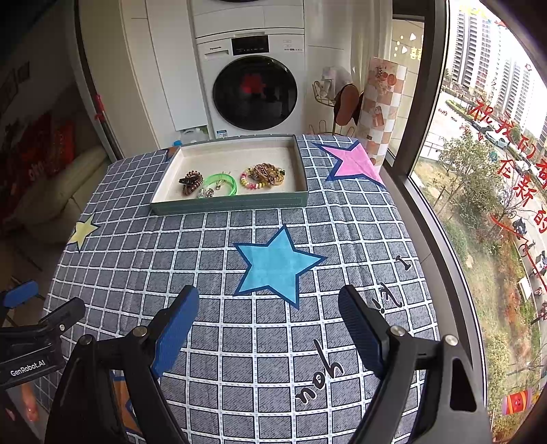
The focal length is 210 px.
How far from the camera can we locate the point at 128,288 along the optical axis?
28.2 cm

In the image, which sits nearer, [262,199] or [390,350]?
[390,350]

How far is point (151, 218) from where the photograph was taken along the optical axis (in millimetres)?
373

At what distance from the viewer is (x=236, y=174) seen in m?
0.426

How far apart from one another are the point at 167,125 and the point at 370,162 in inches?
47.53

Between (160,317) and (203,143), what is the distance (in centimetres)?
48.7

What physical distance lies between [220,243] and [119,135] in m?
1.094

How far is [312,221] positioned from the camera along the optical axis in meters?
0.343

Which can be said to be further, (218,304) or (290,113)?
(290,113)

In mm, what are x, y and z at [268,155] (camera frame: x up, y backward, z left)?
(178, -462, -2)

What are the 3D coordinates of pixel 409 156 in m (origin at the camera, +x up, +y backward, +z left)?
(0.405, -0.879, -0.749)

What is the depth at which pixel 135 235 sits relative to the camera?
34.9 cm

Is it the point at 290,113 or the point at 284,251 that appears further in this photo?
the point at 290,113

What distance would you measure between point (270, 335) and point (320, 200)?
245 millimetres

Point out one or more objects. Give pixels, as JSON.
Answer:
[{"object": "window", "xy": [485, 170]}]

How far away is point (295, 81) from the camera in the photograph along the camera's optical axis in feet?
3.203

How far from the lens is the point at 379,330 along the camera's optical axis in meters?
0.070

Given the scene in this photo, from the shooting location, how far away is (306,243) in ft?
1.049
